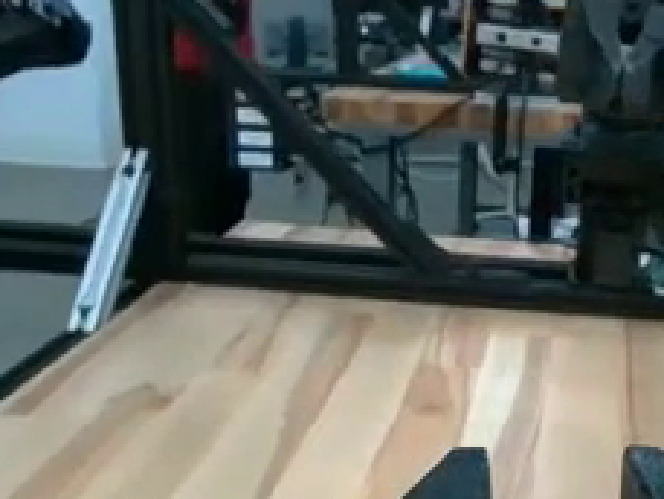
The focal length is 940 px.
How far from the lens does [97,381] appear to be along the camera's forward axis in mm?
616

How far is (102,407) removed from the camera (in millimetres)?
579

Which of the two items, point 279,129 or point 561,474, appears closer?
point 561,474

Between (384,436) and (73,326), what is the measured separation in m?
0.27

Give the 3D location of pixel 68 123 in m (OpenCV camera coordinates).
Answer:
(-1.209, -0.576, 4.749)

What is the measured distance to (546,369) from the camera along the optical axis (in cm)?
61.5

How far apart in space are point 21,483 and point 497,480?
0.24m

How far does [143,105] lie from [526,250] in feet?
1.13

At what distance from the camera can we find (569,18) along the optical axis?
1.704 feet

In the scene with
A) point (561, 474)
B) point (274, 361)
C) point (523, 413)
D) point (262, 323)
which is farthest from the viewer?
point (262, 323)

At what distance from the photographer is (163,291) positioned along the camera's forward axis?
772 mm

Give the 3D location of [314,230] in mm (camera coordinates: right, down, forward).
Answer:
(-14, -17, 929)

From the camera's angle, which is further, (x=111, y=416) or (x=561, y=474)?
(x=111, y=416)

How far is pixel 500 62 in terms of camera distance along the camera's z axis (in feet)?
1.87

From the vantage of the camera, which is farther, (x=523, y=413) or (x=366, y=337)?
(x=366, y=337)

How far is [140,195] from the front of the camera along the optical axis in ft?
2.49

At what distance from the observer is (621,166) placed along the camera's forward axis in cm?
66.5

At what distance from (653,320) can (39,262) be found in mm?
501

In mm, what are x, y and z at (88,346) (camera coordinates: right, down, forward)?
(-162, 67, 669)

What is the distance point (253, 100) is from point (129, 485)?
0.34 m

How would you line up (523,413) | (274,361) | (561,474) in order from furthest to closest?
(274,361), (523,413), (561,474)

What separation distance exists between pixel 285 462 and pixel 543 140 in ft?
4.29

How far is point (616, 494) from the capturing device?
0.46 m
